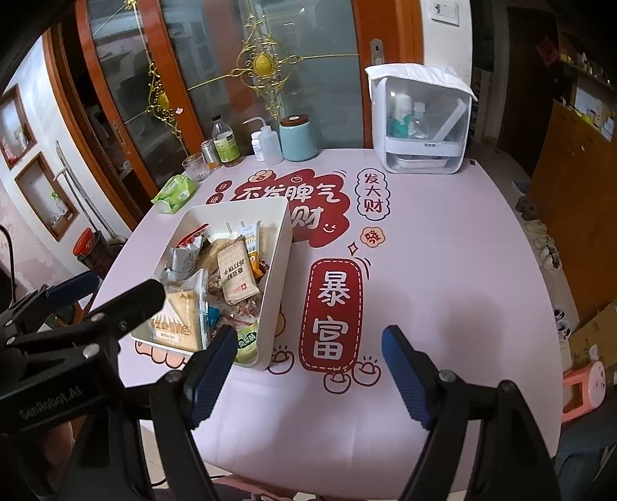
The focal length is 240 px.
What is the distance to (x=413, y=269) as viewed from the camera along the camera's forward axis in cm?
40.0

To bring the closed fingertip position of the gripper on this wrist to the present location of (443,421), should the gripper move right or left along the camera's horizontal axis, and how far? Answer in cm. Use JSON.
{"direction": "right", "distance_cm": 4.3}

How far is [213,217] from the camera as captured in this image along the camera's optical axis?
493mm

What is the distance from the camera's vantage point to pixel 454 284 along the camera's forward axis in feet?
1.198

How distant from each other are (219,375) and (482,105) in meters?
3.426

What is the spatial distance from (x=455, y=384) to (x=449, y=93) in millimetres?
627

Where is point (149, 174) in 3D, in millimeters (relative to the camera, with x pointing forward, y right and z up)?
(949, -827, 466)

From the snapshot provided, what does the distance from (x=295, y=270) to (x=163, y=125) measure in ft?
2.971

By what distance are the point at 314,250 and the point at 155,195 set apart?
109.4 centimetres

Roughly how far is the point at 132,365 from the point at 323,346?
0.395m

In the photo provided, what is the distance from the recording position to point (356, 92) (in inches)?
22.92

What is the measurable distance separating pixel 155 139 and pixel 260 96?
566mm

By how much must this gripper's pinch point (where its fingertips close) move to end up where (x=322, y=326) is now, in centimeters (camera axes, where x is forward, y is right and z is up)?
(23.5, 2.0, -6.1)

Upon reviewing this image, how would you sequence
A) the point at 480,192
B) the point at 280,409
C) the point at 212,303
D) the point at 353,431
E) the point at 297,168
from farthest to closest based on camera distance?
the point at 297,168, the point at 480,192, the point at 212,303, the point at 280,409, the point at 353,431

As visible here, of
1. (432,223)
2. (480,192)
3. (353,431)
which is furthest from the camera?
(480,192)

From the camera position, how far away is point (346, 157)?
0.673 m

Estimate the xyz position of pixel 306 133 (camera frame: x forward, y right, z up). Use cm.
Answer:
(62.6, -0.9, 39.1)

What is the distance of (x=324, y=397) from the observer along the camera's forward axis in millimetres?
296

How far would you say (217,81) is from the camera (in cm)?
57.6

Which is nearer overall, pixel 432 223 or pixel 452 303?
pixel 452 303

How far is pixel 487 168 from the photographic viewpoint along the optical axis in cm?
178.7

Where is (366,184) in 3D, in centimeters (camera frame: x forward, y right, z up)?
(57.0, 14.5, 20.6)

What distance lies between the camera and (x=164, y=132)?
0.769 metres

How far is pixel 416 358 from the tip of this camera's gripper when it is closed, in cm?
6.0

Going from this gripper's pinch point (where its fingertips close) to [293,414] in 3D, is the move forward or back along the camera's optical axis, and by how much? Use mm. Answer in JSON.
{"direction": "forward", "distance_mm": 156}

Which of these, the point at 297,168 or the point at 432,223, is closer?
the point at 432,223

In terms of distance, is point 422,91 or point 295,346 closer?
point 295,346
